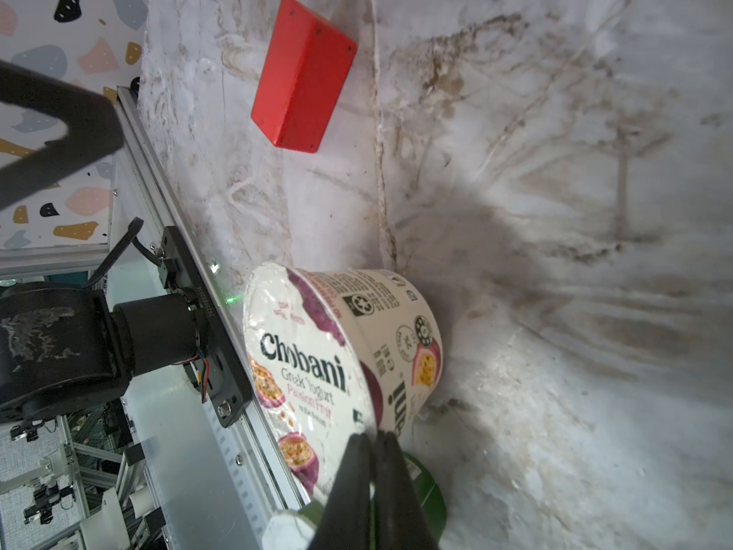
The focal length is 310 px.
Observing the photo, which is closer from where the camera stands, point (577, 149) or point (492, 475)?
point (577, 149)

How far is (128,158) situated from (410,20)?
0.438 meters

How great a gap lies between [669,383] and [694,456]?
0.022 metres

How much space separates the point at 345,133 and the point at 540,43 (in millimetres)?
97

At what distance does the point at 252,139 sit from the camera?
0.229 m

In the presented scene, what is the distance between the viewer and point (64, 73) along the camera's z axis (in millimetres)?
369

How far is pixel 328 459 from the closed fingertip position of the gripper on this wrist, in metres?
0.028

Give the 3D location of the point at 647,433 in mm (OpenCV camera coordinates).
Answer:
(95, 50, 102)

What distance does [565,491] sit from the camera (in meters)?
0.121

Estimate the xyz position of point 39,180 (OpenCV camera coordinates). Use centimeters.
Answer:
(-10.3, -2.8, 9.9)

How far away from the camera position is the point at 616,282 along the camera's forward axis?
10.2 cm

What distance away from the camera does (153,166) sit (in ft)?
1.198

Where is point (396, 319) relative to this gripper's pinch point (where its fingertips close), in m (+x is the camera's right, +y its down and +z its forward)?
(0.008, -0.036, 0.015)

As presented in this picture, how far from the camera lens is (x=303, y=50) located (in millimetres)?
142

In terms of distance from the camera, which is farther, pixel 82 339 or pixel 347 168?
pixel 82 339

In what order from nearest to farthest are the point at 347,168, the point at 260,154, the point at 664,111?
1. the point at 664,111
2. the point at 347,168
3. the point at 260,154

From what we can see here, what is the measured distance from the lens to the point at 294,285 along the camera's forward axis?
106 mm

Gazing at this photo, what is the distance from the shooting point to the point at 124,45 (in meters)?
0.378

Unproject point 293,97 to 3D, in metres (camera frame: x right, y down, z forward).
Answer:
(-0.036, -0.081, 0.153)

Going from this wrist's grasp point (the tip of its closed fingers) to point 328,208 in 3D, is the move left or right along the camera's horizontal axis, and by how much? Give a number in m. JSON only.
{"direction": "left", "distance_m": 0.025}

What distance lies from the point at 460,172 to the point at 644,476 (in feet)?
0.400

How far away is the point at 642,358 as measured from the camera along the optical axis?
100mm

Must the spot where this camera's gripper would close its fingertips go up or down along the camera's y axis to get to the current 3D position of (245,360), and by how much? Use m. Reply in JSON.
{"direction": "down", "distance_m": 0.021}

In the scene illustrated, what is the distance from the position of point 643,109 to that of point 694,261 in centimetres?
4.5

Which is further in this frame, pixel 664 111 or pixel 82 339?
pixel 82 339

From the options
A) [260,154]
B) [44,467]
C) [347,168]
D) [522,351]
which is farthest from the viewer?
[44,467]

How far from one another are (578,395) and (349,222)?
0.130 metres
